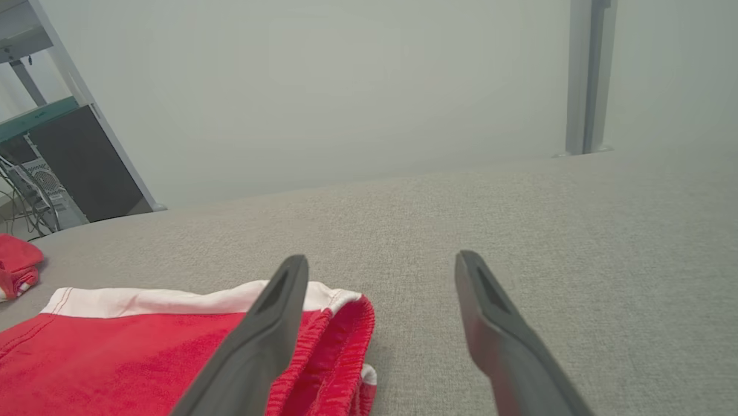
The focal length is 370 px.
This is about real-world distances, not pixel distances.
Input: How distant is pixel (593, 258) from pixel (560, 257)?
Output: The segment joining pixel (560, 257) and pixel (593, 258) has a length of 2.1 cm.
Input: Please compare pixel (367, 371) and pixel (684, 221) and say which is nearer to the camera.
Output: For pixel (367, 371) versus pixel (684, 221), closer to the camera is pixel (367, 371).
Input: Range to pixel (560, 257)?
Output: The camera is separated from pixel (560, 257) by 25.8 cm.
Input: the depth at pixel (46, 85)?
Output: The estimated depth of pixel (46, 85) from the camera is 125.0 cm.
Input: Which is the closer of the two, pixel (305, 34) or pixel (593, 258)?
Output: Weighing pixel (305, 34) against pixel (593, 258) for camera distance, the nearer is pixel (593, 258).
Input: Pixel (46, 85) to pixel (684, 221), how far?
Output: Measured in 3D, the distance from pixel (46, 85) to pixel (684, 221) is 172.8 cm.
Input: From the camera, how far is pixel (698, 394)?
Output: The camera is separated from pixel (698, 394) by 16.7 cm.
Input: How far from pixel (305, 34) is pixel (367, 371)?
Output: Going straight from pixel (367, 371) to pixel (305, 34) covers 58.9 cm.
